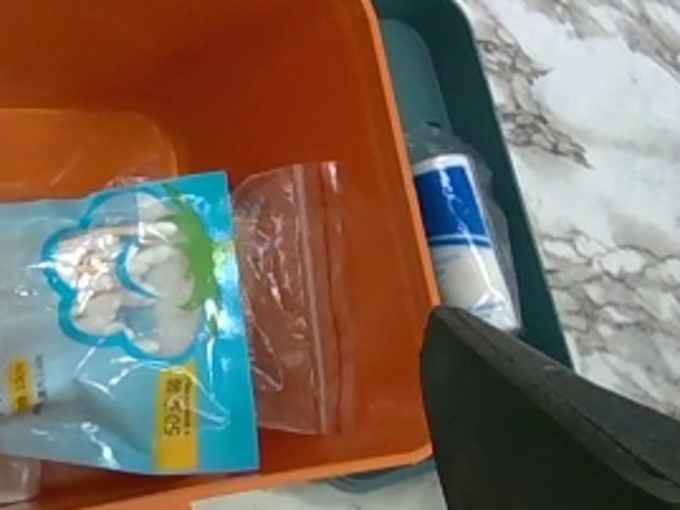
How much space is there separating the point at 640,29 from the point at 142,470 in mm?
475

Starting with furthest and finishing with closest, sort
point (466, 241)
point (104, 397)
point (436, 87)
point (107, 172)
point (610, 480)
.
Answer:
point (436, 87)
point (466, 241)
point (107, 172)
point (104, 397)
point (610, 480)

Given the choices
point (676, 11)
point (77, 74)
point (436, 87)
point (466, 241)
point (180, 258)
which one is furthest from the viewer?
point (676, 11)

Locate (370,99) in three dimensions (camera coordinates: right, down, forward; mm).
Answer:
(9, -49, 316)

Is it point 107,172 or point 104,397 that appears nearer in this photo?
point 104,397

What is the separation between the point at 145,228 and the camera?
11.91 inches

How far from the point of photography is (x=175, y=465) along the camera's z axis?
28.9 cm

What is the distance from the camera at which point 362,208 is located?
1.053ft

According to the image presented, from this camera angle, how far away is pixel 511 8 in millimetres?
569

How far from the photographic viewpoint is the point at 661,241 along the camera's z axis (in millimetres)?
597

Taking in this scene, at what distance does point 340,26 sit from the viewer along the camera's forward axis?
1.053ft

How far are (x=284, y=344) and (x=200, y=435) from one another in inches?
1.84

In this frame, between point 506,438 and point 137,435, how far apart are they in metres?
0.19

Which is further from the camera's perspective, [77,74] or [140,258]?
[77,74]

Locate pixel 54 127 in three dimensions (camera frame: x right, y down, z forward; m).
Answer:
(-0.111, -0.050, 0.374)

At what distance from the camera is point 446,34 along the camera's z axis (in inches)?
19.92

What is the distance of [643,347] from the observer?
0.56 m

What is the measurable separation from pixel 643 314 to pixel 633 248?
0.120ft

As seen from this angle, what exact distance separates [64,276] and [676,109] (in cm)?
46.3

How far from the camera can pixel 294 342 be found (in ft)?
1.07

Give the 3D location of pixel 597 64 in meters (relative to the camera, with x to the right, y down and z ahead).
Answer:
(0.147, -0.112, 0.605)

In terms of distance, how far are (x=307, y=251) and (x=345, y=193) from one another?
0.02 meters

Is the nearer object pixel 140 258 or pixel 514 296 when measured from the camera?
pixel 140 258
